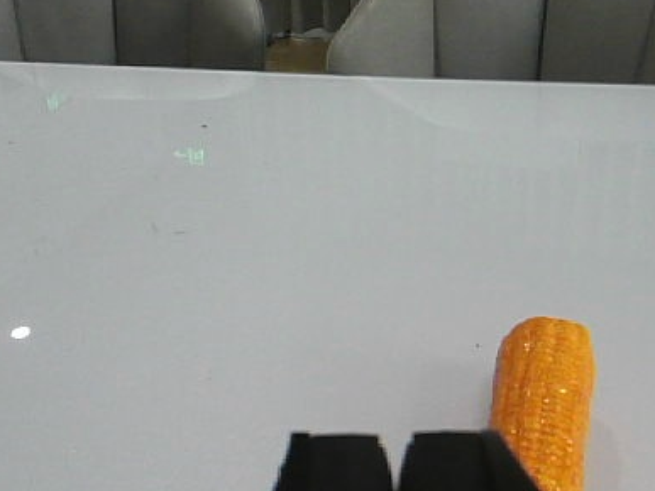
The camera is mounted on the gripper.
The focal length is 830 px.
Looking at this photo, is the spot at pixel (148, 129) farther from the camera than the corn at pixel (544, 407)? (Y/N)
Y
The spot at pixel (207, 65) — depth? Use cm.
114.5
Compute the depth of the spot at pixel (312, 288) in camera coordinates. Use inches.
19.7
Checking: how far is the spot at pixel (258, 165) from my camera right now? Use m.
0.682
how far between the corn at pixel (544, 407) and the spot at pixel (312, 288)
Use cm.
20.0
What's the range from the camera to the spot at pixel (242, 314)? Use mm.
478
